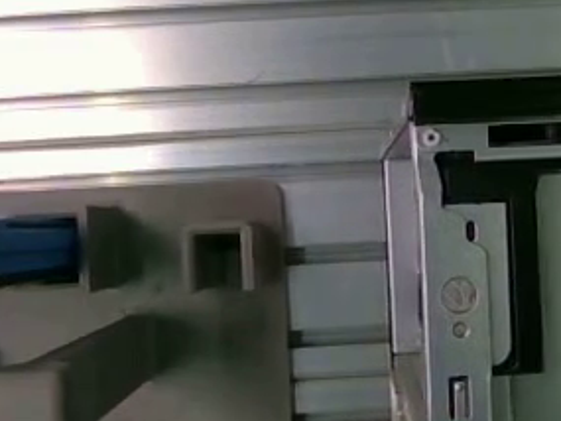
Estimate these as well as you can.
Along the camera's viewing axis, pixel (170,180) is 0.382 metres out.
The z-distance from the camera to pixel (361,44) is 0.374 metres.
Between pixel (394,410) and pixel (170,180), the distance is 0.152 metres.
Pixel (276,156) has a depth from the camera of 0.377 metres.
